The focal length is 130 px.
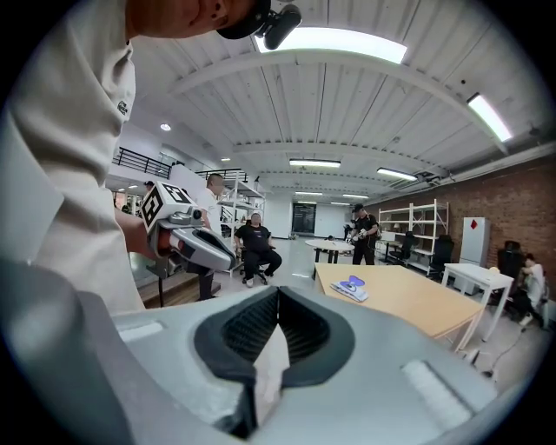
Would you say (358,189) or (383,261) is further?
(358,189)

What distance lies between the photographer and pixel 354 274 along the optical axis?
95.9cm

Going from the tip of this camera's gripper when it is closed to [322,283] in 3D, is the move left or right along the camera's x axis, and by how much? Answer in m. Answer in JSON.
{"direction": "right", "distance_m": 0.304}

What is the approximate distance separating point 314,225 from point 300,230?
28.51 inches

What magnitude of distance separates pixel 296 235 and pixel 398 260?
4120 mm

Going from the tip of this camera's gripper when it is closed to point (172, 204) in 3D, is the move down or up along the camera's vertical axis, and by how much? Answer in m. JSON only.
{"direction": "up", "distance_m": 0.080}

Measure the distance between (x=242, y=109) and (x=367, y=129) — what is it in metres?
2.224

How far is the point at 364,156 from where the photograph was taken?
240.6 cm

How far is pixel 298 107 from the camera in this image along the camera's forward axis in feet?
5.371

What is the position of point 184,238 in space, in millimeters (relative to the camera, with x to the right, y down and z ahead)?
(-142, 26, 171)

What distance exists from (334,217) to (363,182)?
6.888 ft

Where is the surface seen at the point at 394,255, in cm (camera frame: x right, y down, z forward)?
(349.1, 102.3, 309.6)

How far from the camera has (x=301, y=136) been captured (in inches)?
95.01

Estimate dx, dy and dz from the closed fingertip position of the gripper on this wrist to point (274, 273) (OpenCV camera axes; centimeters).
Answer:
(-9.7, 109.5, 264.0)

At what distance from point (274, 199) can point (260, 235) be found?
363.3 cm

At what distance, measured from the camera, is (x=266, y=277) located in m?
2.494

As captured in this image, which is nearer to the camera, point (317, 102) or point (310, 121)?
point (317, 102)

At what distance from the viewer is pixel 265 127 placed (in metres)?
2.210

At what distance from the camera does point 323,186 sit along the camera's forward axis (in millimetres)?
5305

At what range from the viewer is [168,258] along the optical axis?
185 millimetres

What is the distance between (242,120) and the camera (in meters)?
2.006

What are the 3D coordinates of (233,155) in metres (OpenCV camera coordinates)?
(-1.154, -1.674, 3.001)

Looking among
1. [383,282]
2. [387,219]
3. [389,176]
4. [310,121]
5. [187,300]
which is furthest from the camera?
[387,219]

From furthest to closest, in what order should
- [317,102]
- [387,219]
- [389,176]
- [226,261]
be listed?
[387,219], [389,176], [317,102], [226,261]

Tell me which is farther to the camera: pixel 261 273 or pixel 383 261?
pixel 383 261

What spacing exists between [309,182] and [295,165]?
1.412m

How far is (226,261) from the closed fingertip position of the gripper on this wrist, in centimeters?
10.0
